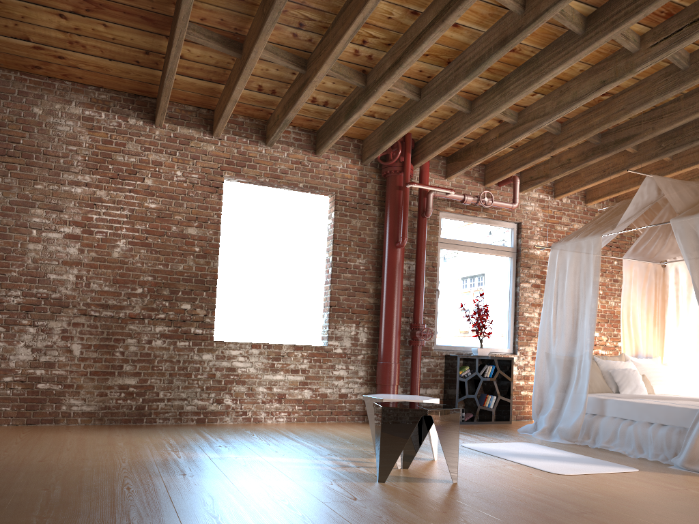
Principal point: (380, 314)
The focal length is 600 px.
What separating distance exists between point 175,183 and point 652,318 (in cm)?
580

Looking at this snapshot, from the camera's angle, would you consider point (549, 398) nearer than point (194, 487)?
No

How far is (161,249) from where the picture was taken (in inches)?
246

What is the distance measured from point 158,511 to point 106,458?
59.8 inches

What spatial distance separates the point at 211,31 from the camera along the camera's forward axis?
5021 mm

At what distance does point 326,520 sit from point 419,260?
15.3 feet

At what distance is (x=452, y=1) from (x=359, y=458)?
3.45 meters

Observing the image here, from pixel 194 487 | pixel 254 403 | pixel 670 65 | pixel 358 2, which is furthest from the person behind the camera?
pixel 254 403

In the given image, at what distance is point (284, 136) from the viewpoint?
685 cm

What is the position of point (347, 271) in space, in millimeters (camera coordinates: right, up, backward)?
(-385, 498, -7113)

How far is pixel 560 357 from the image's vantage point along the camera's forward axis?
6397mm

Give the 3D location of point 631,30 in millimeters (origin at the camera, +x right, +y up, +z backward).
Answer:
(2032, 2297, -4873)

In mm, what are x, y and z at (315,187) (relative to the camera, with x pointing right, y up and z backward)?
(-747, 1472, -6988)

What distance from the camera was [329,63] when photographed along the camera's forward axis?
498 centimetres

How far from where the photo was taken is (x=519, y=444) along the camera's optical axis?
5.79m

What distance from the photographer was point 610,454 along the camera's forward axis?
215 inches

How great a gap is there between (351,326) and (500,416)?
235cm

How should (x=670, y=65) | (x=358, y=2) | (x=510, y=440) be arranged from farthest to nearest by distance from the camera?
1. (x=510, y=440)
2. (x=670, y=65)
3. (x=358, y=2)

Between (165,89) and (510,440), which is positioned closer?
(165,89)

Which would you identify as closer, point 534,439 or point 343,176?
point 534,439

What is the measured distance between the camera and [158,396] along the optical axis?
20.3ft

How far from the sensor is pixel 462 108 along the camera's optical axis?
6.12 metres

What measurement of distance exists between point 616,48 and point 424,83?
174cm
